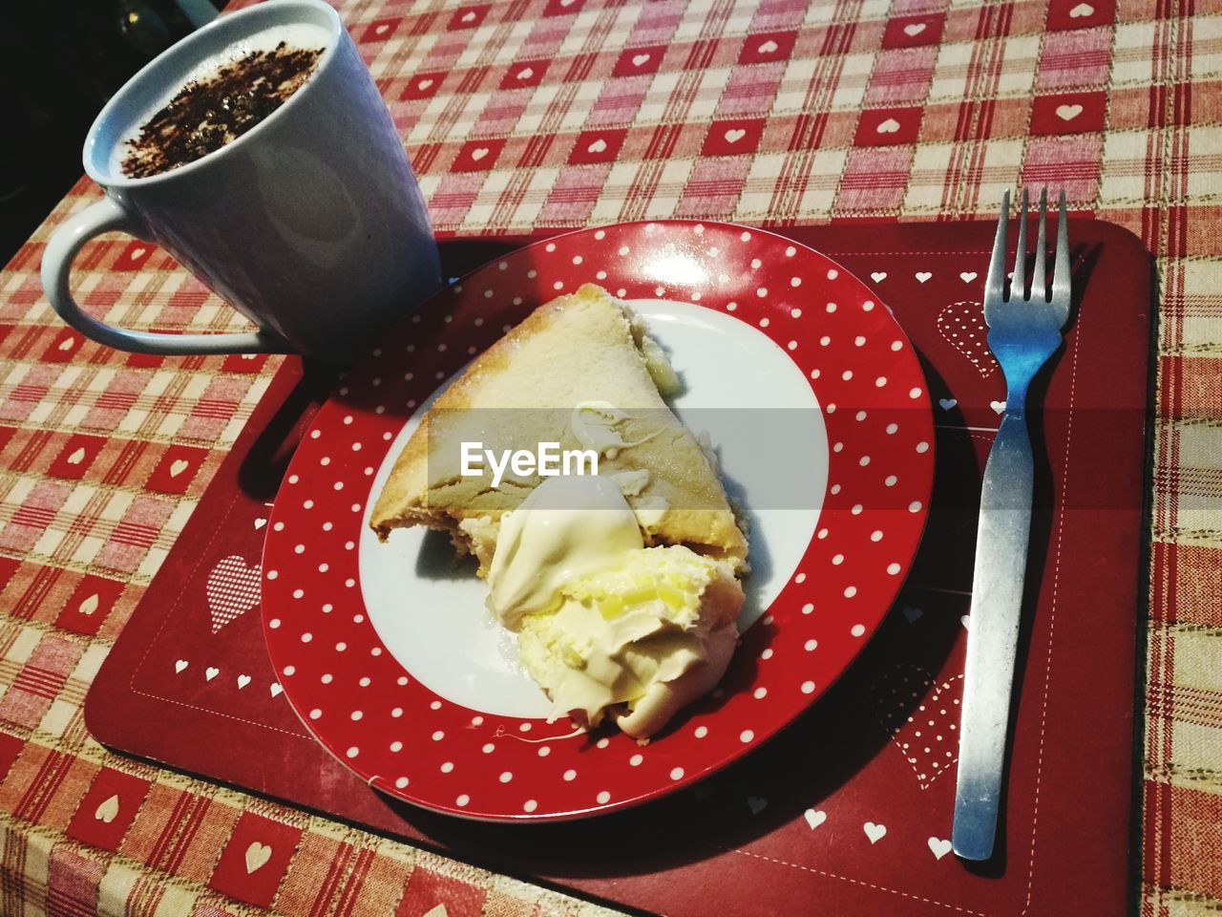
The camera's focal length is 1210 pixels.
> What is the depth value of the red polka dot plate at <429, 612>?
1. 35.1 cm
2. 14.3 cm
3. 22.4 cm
1. 35.1 cm
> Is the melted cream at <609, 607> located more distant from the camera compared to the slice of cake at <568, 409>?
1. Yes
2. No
2. No
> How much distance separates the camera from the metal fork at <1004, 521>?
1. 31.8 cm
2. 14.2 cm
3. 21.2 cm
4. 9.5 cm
1. 31.8 cm
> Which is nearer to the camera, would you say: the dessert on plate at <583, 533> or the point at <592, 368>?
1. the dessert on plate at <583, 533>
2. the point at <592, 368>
1. the dessert on plate at <583, 533>
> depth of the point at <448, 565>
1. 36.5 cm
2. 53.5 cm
1. 36.5 cm
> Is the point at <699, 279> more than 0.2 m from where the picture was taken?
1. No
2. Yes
2. Yes
